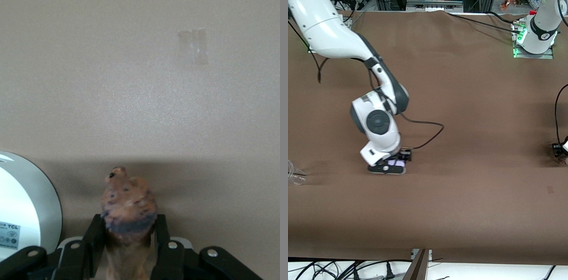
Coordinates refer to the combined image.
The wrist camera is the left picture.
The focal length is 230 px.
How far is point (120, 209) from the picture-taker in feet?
0.410

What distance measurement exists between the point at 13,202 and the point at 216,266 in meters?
0.140

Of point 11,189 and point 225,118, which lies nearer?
point 11,189

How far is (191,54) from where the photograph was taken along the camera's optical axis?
0.183 metres

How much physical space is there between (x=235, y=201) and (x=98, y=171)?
11.7cm

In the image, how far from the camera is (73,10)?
18.8 centimetres

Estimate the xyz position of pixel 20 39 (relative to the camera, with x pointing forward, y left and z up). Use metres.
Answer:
(0.192, 0.101, 0.085)

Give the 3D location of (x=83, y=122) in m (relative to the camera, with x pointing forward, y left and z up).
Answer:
(0.190, 0.048, 0.015)

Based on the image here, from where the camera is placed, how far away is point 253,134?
18.2 centimetres

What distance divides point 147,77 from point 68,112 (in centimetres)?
7.1

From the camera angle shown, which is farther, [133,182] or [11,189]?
[11,189]

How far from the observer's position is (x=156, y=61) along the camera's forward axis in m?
0.185

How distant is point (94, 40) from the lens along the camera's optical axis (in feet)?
0.617

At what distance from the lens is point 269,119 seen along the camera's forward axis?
0.181m

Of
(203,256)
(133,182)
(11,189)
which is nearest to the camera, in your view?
(203,256)

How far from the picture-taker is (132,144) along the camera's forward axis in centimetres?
18.8

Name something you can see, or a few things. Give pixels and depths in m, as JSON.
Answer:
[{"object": "lion statue", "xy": [128, 204], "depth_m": 0.125}, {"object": "disc stand", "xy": [2, 216], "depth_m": 0.166}]

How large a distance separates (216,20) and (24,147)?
19.1cm
